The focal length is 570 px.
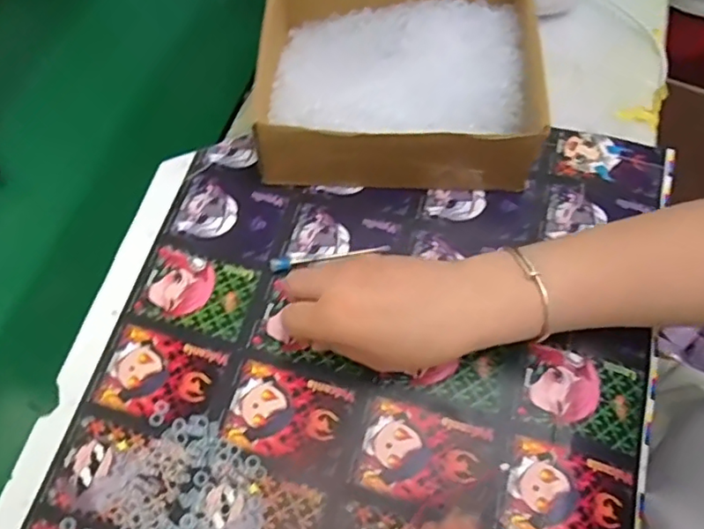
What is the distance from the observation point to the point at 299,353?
397mm

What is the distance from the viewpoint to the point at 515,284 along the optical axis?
1.087 feet

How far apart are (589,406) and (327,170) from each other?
9.70 inches

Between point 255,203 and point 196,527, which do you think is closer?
point 196,527

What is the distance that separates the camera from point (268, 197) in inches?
17.75

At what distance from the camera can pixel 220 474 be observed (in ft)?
1.172

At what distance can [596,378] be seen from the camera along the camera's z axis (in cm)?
38.6

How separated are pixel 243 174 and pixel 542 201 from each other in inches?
9.28

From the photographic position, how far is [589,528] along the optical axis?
349 millimetres

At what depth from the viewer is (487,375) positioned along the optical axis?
386mm

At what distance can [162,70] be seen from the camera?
67.3 centimetres

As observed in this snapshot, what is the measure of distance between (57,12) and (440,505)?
65.0 cm

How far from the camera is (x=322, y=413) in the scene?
37.8 cm

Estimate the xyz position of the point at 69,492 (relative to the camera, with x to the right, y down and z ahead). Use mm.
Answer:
(-181, 145, 353)

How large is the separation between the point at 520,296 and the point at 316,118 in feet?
0.651

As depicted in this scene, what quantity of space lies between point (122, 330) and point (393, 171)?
232mm

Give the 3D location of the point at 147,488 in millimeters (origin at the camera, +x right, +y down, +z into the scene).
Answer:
(-130, 141, 354)

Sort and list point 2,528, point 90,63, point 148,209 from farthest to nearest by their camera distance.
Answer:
point 90,63 → point 148,209 → point 2,528

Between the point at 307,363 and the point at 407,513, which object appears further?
the point at 307,363

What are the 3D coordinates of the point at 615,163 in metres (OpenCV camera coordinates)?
(0.207, -0.080, 0.462)

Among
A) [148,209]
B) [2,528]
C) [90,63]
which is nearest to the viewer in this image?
[2,528]

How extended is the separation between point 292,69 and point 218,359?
234mm

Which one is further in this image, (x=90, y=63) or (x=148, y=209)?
(x=90, y=63)
